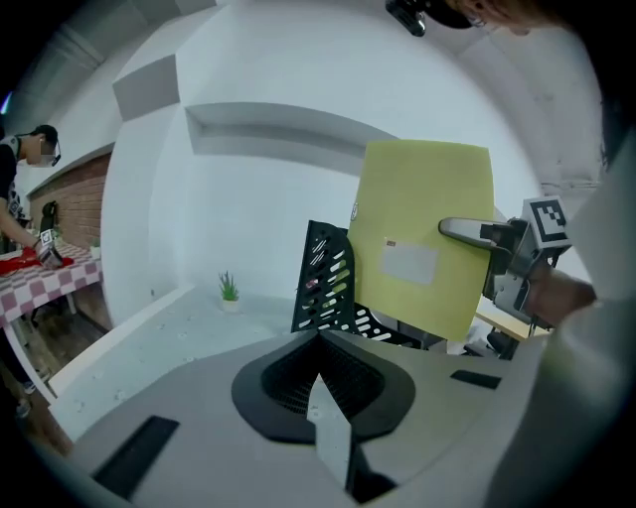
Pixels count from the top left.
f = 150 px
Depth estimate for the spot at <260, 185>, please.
The depth is 55.8 cm.

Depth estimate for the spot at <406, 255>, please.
The depth is 21.8 cm.

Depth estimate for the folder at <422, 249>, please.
The depth is 20.4 cm.

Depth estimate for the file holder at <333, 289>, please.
The depth is 26.6 cm.

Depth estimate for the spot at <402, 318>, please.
The depth is 21.2 cm.

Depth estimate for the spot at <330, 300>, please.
The depth is 26.9 cm.

